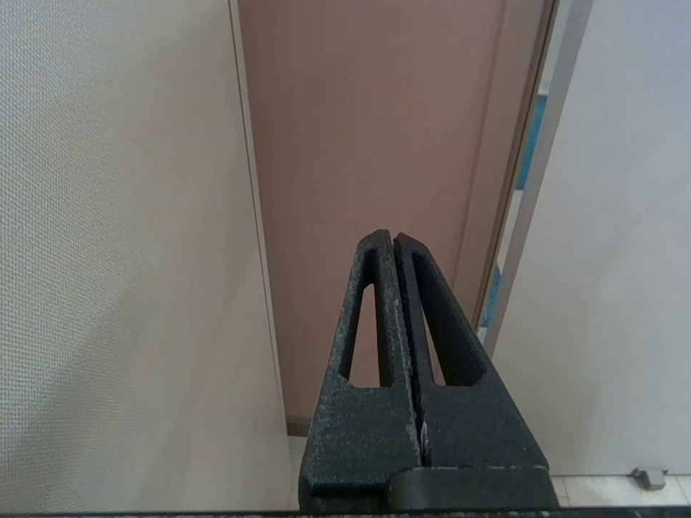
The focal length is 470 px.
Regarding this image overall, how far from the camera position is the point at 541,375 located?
2.200ft

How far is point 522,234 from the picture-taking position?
0.542 metres

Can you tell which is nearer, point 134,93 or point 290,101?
point 134,93

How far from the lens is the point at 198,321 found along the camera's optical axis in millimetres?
408

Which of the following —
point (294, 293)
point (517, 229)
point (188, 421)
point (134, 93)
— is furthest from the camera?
point (294, 293)

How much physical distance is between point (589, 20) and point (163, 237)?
1.324 ft

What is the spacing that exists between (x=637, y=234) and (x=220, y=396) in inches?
19.31

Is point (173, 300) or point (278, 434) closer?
point (173, 300)

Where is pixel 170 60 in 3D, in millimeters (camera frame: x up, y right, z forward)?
(143, -126, 339)

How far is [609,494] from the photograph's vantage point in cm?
79.0

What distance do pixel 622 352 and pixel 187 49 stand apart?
2.098 feet

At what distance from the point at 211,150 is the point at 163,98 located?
10.1 cm

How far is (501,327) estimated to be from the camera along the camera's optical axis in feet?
2.049

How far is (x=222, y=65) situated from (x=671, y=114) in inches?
17.20

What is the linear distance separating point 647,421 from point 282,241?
24.70 inches

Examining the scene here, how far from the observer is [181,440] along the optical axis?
37.6 centimetres

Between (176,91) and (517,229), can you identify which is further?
(517,229)

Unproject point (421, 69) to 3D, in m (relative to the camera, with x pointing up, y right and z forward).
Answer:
(0.209, 0.084, 0.518)

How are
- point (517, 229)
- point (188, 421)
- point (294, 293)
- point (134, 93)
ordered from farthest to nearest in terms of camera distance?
point (294, 293) → point (517, 229) → point (188, 421) → point (134, 93)

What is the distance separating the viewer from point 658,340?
0.614 meters

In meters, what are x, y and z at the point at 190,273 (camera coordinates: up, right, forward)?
(-0.013, -0.128, 0.387)

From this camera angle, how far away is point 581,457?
0.777 m

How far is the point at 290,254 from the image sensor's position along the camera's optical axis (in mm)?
682
